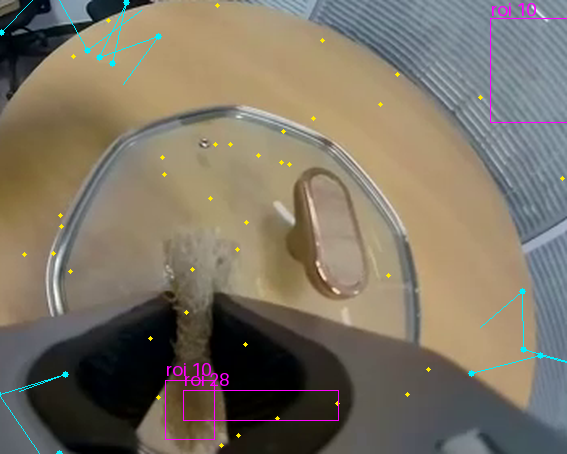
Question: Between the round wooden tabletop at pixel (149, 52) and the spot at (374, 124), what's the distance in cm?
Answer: Taking depth into account, the round wooden tabletop at pixel (149, 52) and the spot at (374, 124) are 35.3 cm apart.

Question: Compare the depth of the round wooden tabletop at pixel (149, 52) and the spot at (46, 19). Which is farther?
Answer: Of the round wooden tabletop at pixel (149, 52) and the spot at (46, 19), the one farther from the camera is the spot at (46, 19).

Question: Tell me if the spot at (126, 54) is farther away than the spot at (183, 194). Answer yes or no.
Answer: yes

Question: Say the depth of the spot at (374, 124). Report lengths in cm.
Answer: The photo places the spot at (374, 124) at a depth of 38.2 cm.

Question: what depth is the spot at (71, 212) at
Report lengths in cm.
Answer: The spot at (71, 212) is at a depth of 11.8 cm.

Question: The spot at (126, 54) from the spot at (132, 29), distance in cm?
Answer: distance from the spot at (126, 54) to the spot at (132, 29) is roughly 7.7 cm

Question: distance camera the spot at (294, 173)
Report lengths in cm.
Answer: Along the camera's viewing axis, the spot at (294, 173) is 24.0 cm out.

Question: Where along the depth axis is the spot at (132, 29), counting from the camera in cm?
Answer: The range from the camera to the spot at (132, 29) is 22.6 cm.

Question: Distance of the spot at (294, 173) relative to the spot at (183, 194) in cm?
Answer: A straight line from the spot at (183, 194) to the spot at (294, 173) would be 11.3 cm long.

